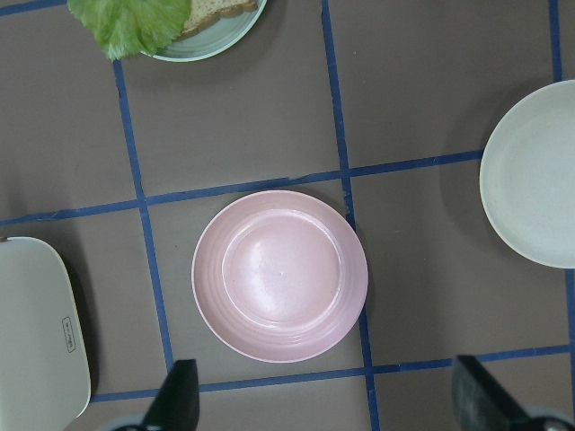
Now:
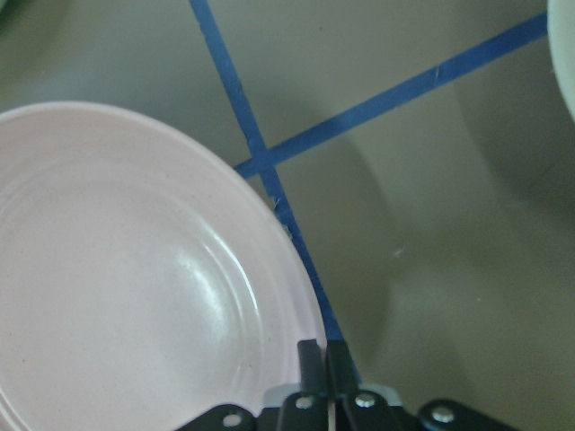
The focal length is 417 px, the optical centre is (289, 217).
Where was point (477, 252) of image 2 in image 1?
[428, 239]
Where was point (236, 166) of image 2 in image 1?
[330, 172]
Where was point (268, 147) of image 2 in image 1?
[349, 168]
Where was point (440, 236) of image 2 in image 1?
[415, 229]
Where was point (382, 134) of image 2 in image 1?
[404, 178]
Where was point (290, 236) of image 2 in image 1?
[348, 213]
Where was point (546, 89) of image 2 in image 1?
[473, 180]
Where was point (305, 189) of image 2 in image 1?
[362, 192]
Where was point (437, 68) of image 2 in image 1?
[434, 157]
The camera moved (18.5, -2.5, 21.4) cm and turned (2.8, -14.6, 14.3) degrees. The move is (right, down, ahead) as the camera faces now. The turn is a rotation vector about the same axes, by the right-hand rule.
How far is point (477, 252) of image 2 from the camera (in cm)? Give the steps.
In image 1: (428, 239)
Lens distortion: small
Without the rotation = (428, 239) rotated by (-2.8, 14.6, -14.3) degrees = (564, 209)
Shift in x = 564 - 477 = 87 px
Pixels from centre = 564 - 289 = 275 px
Depth = (focal length * move right - pixels from centre * move ahead) / shift = (417 * 18.5 - 275 * 21.4) / 87 = (7714.5 - 5885) / 87 = 1829.5 / 87 = 21.0 cm
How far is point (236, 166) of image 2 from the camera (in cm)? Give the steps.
In image 1: (330, 172)
Lens distortion: small
Without the rotation = (330, 172) rotated by (-2.8, 14.6, -14.3) degrees = (430, 168)
Shift in x = 430 - 236 = 194 px
Pixels from centre = 430 - 289 = 141 px
Depth = (focal length * move right - pixels from centre * move ahead) / shift = (417 * 18.5 - 141 * 21.4) / 194 = (7714.5 - 3017.4) / 194 = 4697.1 / 194 = 24.2 cm
